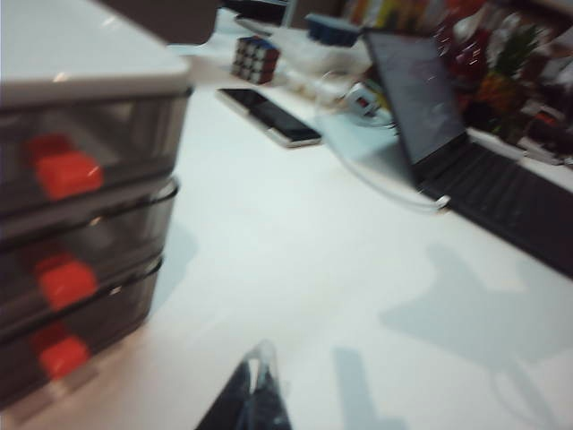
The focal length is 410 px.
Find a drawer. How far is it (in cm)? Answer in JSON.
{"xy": [64, 151], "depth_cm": 15.3}
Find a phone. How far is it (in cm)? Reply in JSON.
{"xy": [287, 130], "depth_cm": 56.1}
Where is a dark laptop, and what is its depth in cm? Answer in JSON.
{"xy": [496, 193], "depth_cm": 58.1}
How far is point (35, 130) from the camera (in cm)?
14.0
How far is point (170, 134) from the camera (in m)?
0.193
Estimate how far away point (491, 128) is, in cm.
86.1
